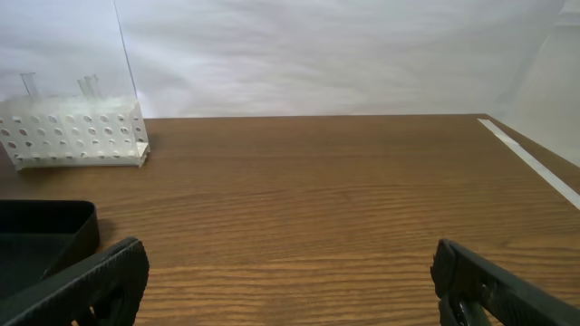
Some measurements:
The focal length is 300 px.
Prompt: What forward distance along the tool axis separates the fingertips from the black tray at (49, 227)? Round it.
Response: 0.18 m in the pointing direction.

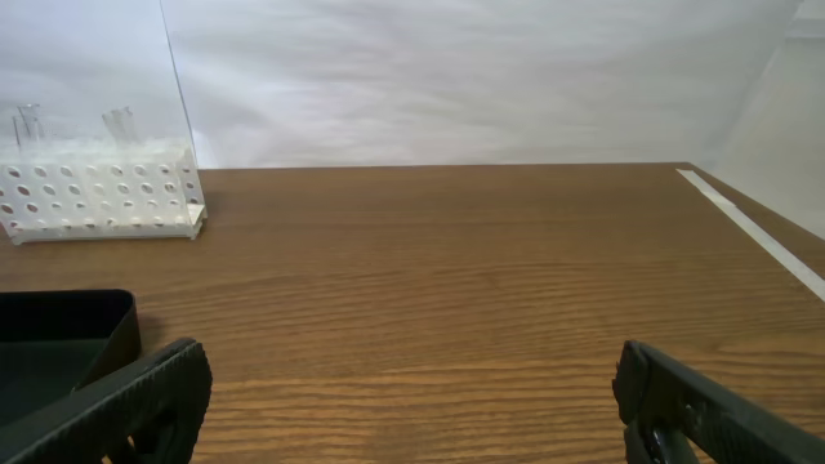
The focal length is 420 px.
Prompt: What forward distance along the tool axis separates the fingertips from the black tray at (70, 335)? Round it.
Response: 0.17 m in the pointing direction.

